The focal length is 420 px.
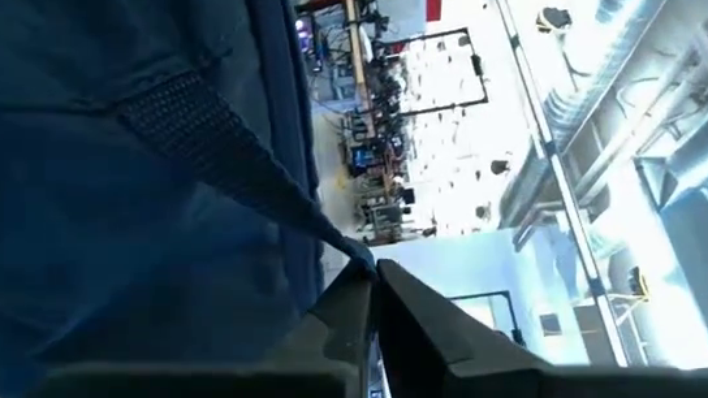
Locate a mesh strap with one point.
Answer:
(220, 142)

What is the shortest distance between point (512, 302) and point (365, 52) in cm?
303.0

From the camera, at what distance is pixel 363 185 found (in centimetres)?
519.2

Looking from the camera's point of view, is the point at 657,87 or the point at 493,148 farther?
the point at 493,148

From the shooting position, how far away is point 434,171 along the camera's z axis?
16.256 feet

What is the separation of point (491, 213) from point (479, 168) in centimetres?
54.8

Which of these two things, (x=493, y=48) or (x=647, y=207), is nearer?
(x=647, y=207)

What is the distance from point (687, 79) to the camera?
9.814 ft

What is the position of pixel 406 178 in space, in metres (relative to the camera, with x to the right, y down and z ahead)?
(0.609, -0.233, 5.008)

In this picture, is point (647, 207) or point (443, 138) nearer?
point (647, 207)

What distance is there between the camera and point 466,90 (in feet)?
13.480

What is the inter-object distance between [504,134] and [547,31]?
1098 mm

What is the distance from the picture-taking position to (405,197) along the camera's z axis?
5.022 m

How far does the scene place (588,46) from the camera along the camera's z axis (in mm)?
3549

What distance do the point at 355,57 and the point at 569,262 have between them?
2884mm

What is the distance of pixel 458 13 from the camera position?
455.9 cm

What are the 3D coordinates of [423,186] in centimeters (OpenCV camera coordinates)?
(80.4, -14.2, 499.6)

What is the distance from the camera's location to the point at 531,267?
4.670m
